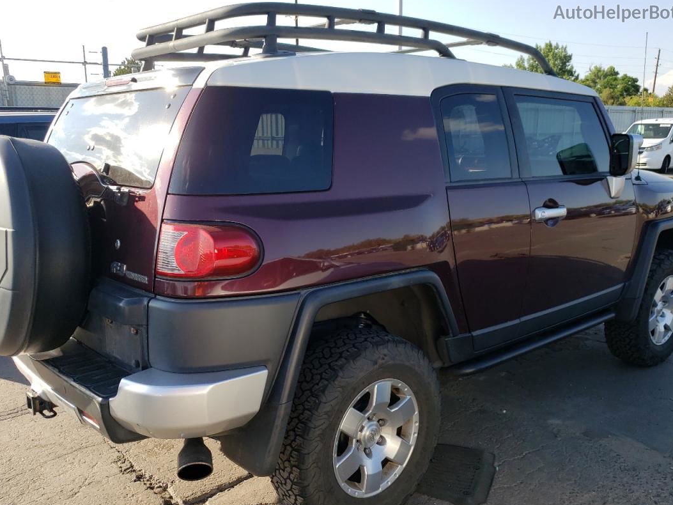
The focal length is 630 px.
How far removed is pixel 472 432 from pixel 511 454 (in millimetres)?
312

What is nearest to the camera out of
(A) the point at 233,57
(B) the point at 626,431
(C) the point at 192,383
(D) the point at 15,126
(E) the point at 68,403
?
(C) the point at 192,383

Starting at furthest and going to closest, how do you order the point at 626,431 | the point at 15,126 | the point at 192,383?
the point at 15,126 > the point at 626,431 > the point at 192,383

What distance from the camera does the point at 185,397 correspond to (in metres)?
2.20

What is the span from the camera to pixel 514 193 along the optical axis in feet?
11.0

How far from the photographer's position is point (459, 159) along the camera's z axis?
10.3 ft

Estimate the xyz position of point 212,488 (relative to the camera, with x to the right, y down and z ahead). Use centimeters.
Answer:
(-62, 119, 316)

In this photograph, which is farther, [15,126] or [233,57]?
[15,126]

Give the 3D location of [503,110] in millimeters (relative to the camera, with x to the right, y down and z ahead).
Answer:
(911, -775, 3442)

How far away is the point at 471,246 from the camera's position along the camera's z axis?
3.09m

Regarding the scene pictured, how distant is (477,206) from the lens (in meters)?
3.12

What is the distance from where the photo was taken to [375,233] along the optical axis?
105 inches

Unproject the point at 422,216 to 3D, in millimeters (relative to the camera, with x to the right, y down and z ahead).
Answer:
(393, -164, 2863)

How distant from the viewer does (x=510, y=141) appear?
3.45 metres

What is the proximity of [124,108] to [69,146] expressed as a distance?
0.51m

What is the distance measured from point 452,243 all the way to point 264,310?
1068mm

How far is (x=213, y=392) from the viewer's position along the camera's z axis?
2228mm

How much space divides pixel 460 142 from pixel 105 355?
194cm

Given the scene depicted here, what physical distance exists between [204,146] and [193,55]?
4.57ft

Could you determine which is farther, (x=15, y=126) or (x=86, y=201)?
(x=15, y=126)

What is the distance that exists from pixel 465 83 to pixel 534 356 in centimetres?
257

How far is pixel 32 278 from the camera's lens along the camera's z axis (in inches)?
95.4

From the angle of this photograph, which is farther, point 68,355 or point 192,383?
point 68,355
